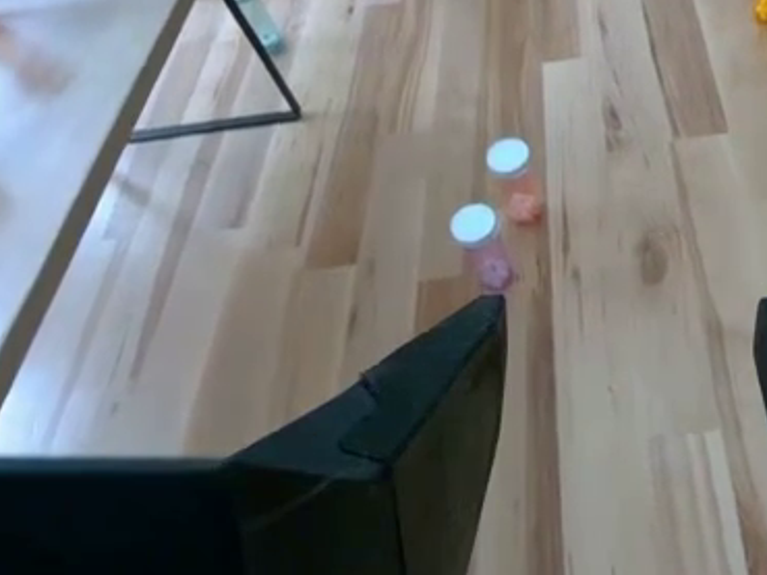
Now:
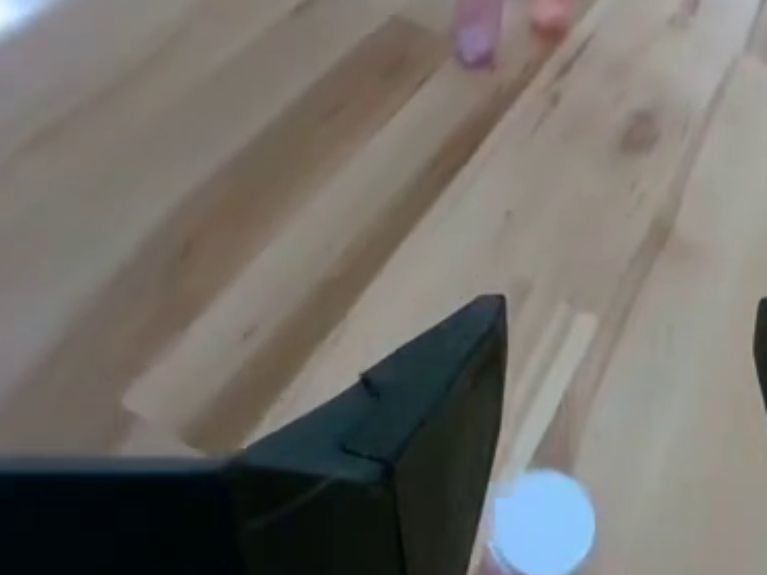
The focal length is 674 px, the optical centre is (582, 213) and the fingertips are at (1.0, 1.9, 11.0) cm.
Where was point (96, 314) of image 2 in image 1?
out of view
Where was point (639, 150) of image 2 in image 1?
[660, 275]
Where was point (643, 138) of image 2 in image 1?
[655, 263]
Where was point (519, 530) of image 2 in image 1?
out of view
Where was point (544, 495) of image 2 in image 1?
out of view
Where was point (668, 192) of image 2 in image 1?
[698, 294]
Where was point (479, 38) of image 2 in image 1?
[496, 266]
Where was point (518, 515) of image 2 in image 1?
out of view
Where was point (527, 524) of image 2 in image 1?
out of view
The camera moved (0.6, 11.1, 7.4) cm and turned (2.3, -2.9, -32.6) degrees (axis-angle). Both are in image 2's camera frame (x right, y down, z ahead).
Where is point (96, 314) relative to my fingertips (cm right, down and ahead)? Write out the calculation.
Same point in image 1: out of view, so can't triangulate
Depth by eye ≈ 23.9 cm
Right of the camera ≈ -17.5 cm
Down from the camera ≈ 3.6 cm
From the fingertips = (right, down, depth) - fingertips = (-17.5, 3.6, 23.9) - (1.0, 1.9, 11.0) = (-18.5, 1.7, 12.9) cm
If I closed now, would that point be between the fingertips? no
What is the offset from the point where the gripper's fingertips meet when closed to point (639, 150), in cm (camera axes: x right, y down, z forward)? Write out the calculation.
Same point in image 1: (660, 275)
Lens distortion: small
With the camera's turn undone = (660, 275) rotated by (-2.3, 2.9, 32.6) degrees = (640, 344)
Disparity in y = 344 - 150 = 194 px
Pixels from centre = 344 - 213 = 131 px
Depth = (focal length · move down - pixels from centre · move ahead) / disparity = (674 · 11.1 - 131 · 7.4) / 194 = (7481.4 - 969.4) / 194 = 6512 / 194 = 33.6 cm
Right of the camera = (x - centre x) · depth / focal length = (639 - 582) · 33.6 / 674 = 2.8 cm
Down from the camera = (y - centre y) · depth / focal length = (150 - 213) · 33.6 / 674 = -3.1 cm
From the fingertips = (right, down, depth) - fingertips = (2.8, -3.1, 33.6) - (1.0, 1.9, 11.0) = (1.8, -5.0, 22.6) cm
If I closed now, would that point be between the fingertips? no
